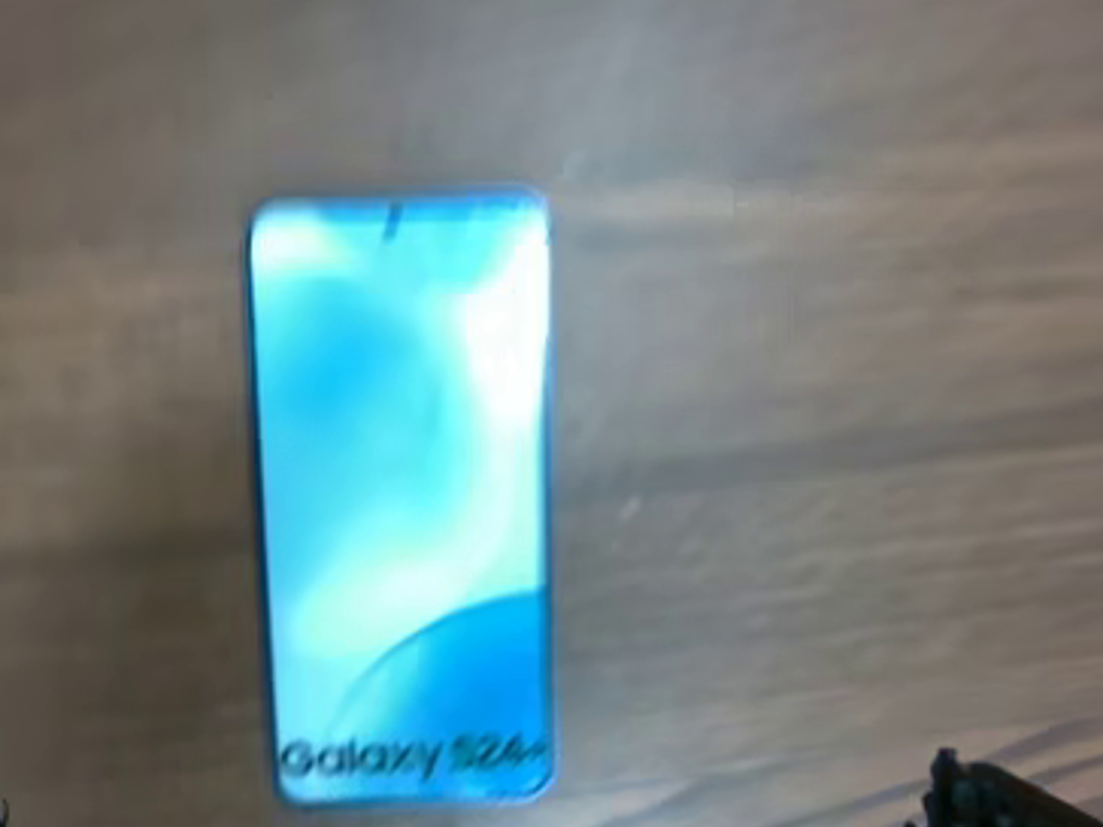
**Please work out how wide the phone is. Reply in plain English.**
The real width of the phone is roughly 7.3 centimeters.

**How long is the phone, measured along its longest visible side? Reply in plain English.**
The physical length of the phone comes to roughly 15.8 centimeters.

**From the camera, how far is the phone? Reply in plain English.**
In camera coordinates, the phone has a depth of 25.0 centimeters.

